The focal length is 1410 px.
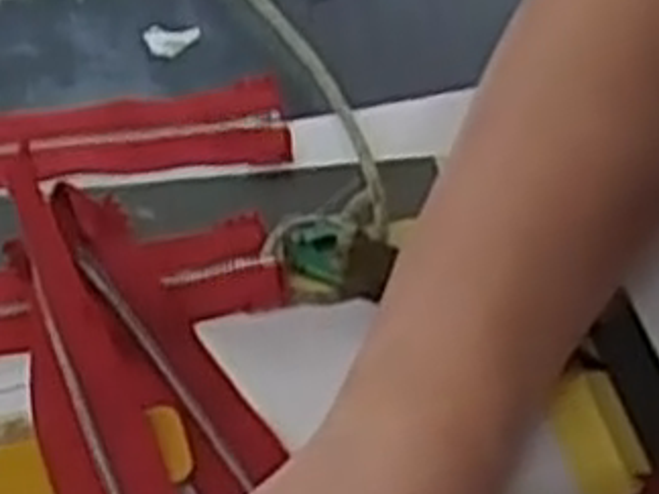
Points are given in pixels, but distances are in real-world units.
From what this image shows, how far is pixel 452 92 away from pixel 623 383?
0.407 feet

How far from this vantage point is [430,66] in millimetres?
515

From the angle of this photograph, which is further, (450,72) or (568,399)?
(450,72)

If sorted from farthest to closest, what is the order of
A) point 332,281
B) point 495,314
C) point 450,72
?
point 450,72
point 332,281
point 495,314

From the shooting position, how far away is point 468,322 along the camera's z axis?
15.91 inches

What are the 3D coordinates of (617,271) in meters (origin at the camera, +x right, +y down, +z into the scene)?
(0.087, 0.008, 0.437)

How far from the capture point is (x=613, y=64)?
440 millimetres

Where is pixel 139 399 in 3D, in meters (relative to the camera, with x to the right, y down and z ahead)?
(-0.056, 0.045, 0.412)

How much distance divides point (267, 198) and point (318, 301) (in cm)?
4.3

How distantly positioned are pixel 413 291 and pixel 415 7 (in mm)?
159

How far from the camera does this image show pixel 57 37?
0.51 m

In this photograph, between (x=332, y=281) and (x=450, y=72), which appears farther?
(x=450, y=72)

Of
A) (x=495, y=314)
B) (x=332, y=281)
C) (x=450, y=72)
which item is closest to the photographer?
(x=495, y=314)

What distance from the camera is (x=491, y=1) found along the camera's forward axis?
21.07 inches

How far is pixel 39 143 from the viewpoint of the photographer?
47.2 centimetres

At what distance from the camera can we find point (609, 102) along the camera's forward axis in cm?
43.6

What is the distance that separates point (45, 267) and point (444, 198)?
12.4cm

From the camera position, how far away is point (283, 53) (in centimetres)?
50.6

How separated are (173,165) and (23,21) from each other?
85 mm

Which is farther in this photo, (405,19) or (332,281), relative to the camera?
(405,19)

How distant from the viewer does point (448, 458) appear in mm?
377

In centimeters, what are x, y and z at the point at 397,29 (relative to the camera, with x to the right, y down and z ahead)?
(2.4, -8.0, 52.5)
